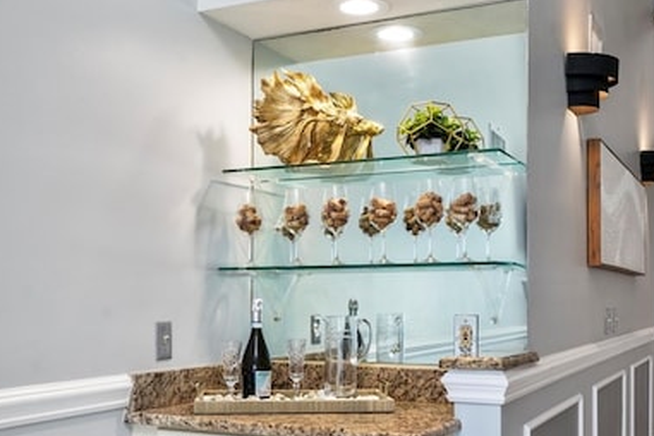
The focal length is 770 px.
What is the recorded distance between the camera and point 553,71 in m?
2.53

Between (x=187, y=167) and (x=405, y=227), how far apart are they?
67 cm

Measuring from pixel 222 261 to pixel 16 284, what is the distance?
763 mm

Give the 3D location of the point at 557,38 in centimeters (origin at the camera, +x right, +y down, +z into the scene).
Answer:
(78, -61, 258)

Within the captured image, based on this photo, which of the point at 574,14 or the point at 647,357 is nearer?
the point at 574,14

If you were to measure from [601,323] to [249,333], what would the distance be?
1.55 m

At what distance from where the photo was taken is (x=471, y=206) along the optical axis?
221 centimetres

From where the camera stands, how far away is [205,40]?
2.46 metres

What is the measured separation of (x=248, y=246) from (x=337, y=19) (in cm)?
78

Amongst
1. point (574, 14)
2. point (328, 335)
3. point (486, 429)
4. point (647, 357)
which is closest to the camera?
point (486, 429)

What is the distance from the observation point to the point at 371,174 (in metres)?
2.48

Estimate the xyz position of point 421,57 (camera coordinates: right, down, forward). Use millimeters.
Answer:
(313, -528, 2557)

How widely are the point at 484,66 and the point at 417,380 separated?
3.25 ft

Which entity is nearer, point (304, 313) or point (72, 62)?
point (72, 62)

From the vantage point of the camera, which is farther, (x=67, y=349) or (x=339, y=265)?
(x=339, y=265)

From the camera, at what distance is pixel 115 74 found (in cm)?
210

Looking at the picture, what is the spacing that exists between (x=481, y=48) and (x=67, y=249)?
1352 mm

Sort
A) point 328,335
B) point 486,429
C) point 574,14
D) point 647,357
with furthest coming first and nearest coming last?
point 647,357, point 574,14, point 328,335, point 486,429

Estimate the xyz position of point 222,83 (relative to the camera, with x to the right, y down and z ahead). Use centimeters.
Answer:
(-33, -42, 252)

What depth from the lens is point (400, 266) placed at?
231 cm

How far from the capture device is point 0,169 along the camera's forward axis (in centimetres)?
179

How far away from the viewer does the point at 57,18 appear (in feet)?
6.39

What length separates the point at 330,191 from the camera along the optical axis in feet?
8.54
